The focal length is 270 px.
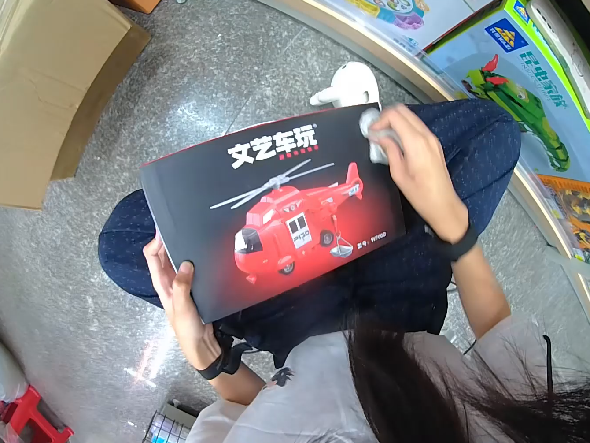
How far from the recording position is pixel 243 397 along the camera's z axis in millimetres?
317

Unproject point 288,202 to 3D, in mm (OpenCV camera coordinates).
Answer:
(-7, -20, 283)

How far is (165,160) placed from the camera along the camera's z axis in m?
0.233

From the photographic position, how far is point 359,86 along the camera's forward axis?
0.392 meters

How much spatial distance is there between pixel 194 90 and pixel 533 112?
0.603 m

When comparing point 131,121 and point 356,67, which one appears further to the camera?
point 131,121

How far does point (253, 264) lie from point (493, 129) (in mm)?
349

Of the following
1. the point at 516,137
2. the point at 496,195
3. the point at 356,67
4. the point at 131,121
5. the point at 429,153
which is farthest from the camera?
the point at 131,121

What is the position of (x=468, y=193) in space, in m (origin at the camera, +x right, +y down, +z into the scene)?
(0.238, -0.041, 0.316)

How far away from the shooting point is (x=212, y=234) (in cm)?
26.4

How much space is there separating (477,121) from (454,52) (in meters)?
0.108

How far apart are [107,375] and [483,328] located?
1.060m

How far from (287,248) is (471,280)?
22.2cm

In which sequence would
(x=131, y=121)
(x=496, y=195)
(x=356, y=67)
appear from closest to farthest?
(x=496, y=195)
(x=356, y=67)
(x=131, y=121)

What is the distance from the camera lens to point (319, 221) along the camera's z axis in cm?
30.0

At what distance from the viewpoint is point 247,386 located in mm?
326

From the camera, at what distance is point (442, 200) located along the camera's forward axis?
0.247 m

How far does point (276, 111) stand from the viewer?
0.496 meters

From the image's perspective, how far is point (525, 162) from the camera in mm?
367

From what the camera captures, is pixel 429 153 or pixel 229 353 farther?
pixel 229 353

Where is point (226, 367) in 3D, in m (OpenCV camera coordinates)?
(-0.089, 0.181, 0.296)

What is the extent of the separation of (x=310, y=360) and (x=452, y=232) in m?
0.221

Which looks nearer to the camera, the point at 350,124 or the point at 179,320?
the point at 179,320
